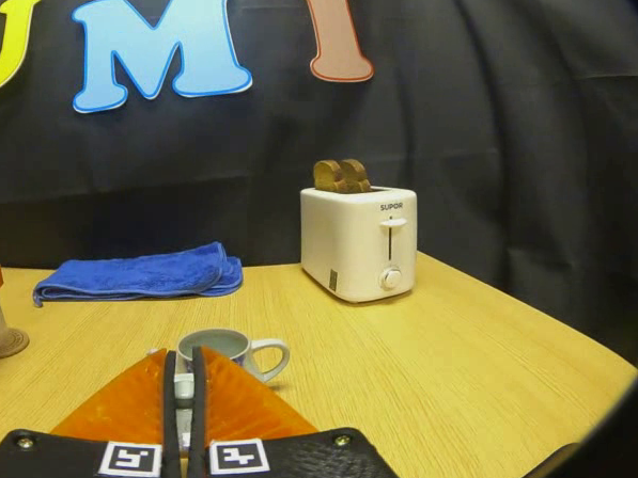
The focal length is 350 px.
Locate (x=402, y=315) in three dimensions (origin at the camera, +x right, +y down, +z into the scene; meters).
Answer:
(0.117, 0.112, 0.441)

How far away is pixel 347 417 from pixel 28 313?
45.5 cm

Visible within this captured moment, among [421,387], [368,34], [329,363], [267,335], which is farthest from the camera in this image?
[368,34]

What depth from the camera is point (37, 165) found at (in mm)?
483

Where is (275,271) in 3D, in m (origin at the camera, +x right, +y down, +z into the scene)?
(-0.080, 0.068, 0.635)

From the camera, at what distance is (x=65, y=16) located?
419mm

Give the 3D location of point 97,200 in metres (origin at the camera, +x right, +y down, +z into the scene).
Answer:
(-0.413, -0.080, 0.542)

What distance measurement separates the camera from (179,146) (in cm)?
56.4

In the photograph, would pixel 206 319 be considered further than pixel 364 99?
No

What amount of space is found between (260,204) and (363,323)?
33.5 centimetres

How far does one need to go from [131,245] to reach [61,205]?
0.175 meters

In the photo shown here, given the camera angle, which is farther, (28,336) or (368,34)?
(368,34)

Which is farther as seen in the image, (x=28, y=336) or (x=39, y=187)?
(x=39, y=187)

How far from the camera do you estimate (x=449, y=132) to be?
0.676 metres

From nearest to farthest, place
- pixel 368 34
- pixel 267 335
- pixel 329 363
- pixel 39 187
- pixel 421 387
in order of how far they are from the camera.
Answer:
pixel 421 387 → pixel 329 363 → pixel 267 335 → pixel 39 187 → pixel 368 34

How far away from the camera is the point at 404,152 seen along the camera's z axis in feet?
2.314

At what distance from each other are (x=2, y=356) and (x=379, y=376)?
40.2cm

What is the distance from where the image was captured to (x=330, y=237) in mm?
493

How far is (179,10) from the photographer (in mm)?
499

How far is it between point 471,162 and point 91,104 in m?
0.785

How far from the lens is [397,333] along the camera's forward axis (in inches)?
15.43

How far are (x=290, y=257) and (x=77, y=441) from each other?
62.2cm

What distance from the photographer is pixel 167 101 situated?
0.537 metres
